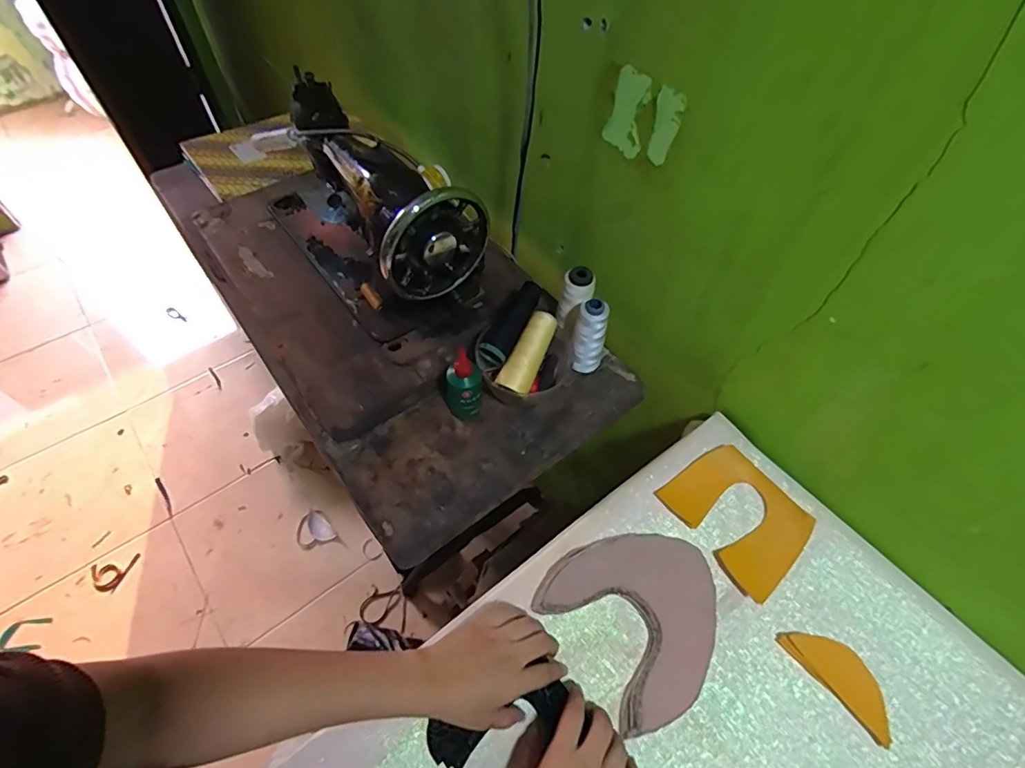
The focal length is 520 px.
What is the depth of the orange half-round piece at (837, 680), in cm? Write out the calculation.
Endpoints: (778, 633), (889, 746)
Physical size: about 15.4 cm
Apparent size = sqrt((889 - 778)^2 + (746 - 633)^2) = 158 px
Depth = focal length * physical size / apparent size = 520 * 15.4 / 158 = 50.7 cm
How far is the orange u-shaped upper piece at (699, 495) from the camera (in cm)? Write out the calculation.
Endpoints: (687, 465), (790, 569)
Physical size: about 16.4 cm
Apparent size = sqrt((790 - 687)^2 + (569 - 465)^2) = 146 px
Depth = focal length * physical size / apparent size = 520 * 16.4 / 146 = 58.4 cm
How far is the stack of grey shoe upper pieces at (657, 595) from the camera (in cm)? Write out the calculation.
Endpoints: (573, 550), (688, 709)
Physical size: about 19.9 cm
Apparent size = sqrt((688 - 573)^2 + (709 - 550)^2) = 196 px
Depth = focal length * physical size / apparent size = 520 * 19.9 / 196 = 52.8 cm
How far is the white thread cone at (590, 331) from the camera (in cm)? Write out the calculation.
Endpoints: (594, 297), (584, 374)
Physical size: about 9.9 cm
Apparent size = sqrt((594 - 584)^2 + (374 - 297)^2) = 78 px
Depth = focal length * physical size / apparent size = 520 * 9.9 / 78 = 66.0 cm
